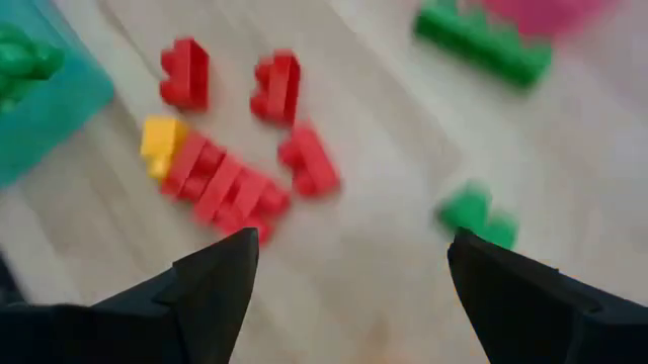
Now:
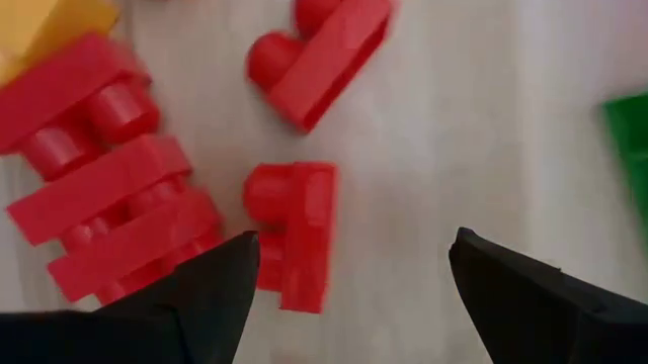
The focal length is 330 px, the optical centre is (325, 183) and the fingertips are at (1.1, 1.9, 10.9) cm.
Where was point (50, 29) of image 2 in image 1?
[175, 139]
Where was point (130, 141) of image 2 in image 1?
[219, 167]
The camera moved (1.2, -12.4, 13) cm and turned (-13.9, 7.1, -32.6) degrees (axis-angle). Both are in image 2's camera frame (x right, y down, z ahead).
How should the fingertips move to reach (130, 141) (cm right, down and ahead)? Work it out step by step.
Same point in image 1: (219, 167)
Lens distortion: small
With the camera's turn undone = (219, 167) rotated by (13.9, -7.1, 32.6) degrees = (218, 11)
Disparity in y = 11 - 141 = -130 px
Pixels from centre = 11 - 183 = -172 px
Depth = (focal length × move down - pixels from centre × move ahead) / disparity = (330 × (-12.4) - (-172) × 13) / (-130) = (-4092 - (-2236)) / (-130) = -1856 / (-130) = 14.3 cm
Right of the camera = (x - centre x) × depth / focal length = (130 - 325) × 14.3 / 330 = -8.4 cm
Down from the camera = (y - centre y) × depth / focal length = (141 - 183) × 14.3 / 330 = -1.8 cm
From the fingertips = (right, down, depth) - fingertips = (-8.4, -1.8, 14.3) - (1.1, 1.9, 10.9) = (-9.5, -3.7, 3.4) cm
Is that point where the fingertips would close? no
